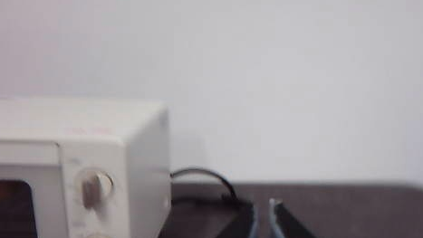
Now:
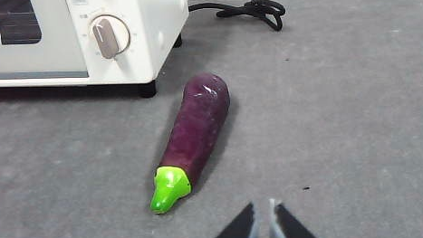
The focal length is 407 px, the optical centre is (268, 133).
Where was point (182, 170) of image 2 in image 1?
out of view
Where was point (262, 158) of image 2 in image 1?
out of view
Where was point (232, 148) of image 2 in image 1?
out of view
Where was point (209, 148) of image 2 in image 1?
out of view
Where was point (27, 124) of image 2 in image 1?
out of view
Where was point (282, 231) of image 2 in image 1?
on the gripper
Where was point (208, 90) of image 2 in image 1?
out of view
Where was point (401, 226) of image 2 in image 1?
out of view
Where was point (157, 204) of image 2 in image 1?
out of view
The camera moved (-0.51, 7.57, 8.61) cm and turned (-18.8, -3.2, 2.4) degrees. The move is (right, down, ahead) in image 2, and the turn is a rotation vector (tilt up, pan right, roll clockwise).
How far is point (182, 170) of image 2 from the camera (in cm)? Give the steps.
In image 1: out of view, so can't triangulate
Depth ~ 29.8 cm
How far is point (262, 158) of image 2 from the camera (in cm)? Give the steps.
In image 1: out of view, so can't triangulate
Depth ~ 34.8 cm
